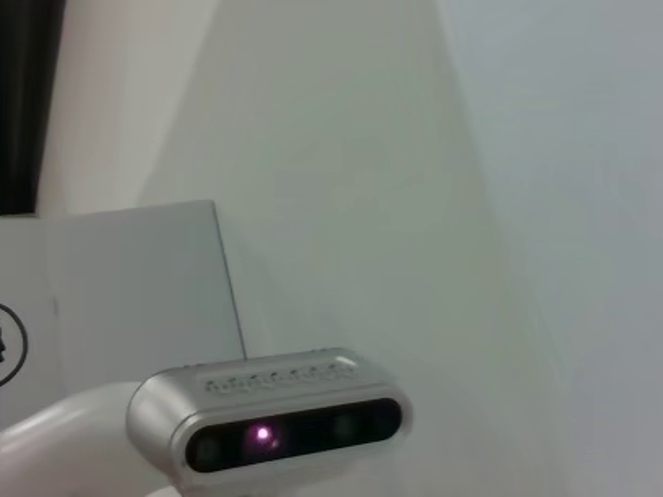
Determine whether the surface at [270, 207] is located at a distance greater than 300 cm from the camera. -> no
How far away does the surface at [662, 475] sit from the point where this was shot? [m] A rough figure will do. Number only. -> 0.78
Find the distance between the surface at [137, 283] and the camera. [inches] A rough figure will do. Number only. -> 82
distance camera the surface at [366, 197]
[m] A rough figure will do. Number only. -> 1.35
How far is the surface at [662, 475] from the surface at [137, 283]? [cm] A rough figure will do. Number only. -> 147
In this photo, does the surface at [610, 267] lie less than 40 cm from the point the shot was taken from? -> no
